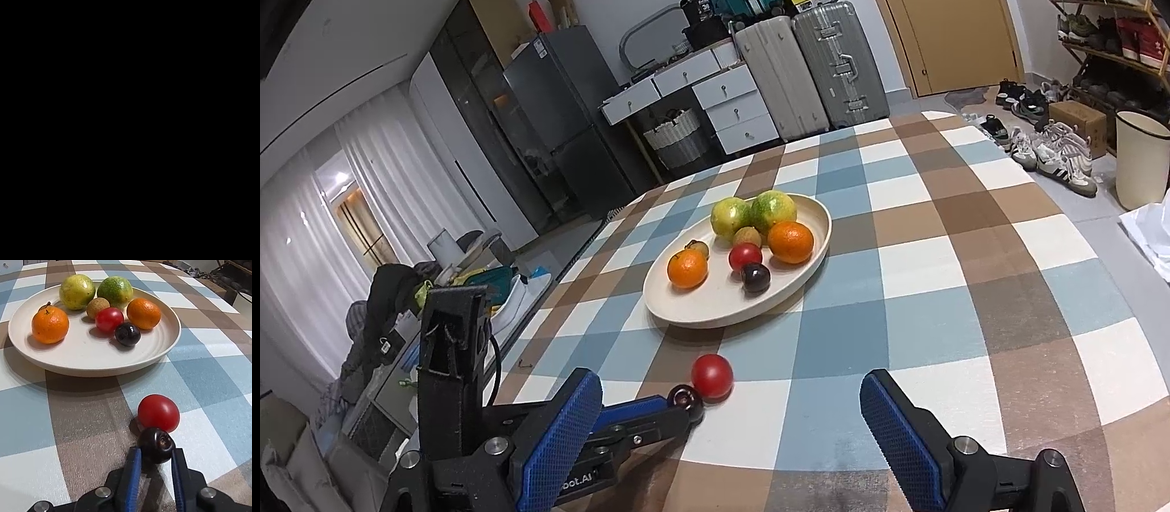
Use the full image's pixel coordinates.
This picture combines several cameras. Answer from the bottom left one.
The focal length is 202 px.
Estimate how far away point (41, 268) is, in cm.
38.9
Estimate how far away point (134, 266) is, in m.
0.498
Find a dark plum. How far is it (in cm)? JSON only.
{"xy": [156, 444], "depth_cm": 14.4}
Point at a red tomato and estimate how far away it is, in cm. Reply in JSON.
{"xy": [159, 413], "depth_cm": 16.2}
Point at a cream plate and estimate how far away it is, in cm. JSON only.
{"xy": [83, 353], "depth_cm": 21.7}
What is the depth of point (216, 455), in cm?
18.3
